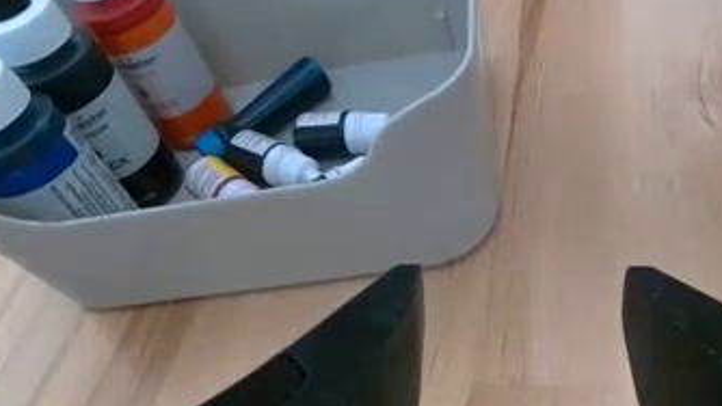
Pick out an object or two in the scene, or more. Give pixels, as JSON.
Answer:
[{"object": "grey bin", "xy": [413, 89]}]

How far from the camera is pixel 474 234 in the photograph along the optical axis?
24.8 centimetres

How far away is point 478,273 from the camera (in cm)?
24.9

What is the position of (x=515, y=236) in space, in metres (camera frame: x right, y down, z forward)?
(0.057, 0.012, 0.254)

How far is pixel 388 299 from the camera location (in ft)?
0.30

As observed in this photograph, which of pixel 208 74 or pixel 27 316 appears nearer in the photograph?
pixel 27 316

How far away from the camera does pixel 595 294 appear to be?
227 mm

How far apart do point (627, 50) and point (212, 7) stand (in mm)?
187

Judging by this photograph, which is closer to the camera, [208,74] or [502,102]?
[502,102]

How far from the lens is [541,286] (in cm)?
23.7

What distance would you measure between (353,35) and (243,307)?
129 millimetres

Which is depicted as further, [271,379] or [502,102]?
[502,102]

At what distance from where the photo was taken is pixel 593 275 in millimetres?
233

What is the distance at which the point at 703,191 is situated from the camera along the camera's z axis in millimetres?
240

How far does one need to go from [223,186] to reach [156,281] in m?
0.05

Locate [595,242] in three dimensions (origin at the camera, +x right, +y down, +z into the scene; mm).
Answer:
(83, 14, 241)

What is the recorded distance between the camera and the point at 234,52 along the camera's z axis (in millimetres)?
338

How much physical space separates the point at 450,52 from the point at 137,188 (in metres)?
0.14
